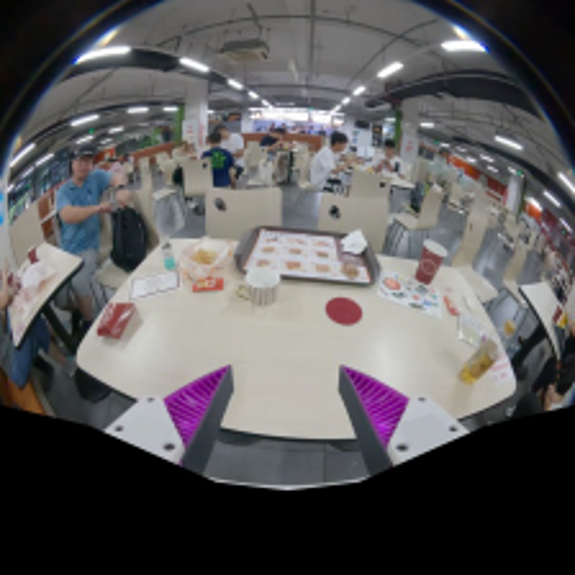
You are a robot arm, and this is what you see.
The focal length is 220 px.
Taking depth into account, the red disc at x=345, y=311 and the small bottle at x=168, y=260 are 0.523 m apart.
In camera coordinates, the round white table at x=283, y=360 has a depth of 0.417 m.
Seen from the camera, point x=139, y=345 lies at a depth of 0.400 m.
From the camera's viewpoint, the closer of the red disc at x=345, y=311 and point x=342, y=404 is point x=342, y=404.
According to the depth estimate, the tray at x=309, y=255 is 0.701 m from the camera.
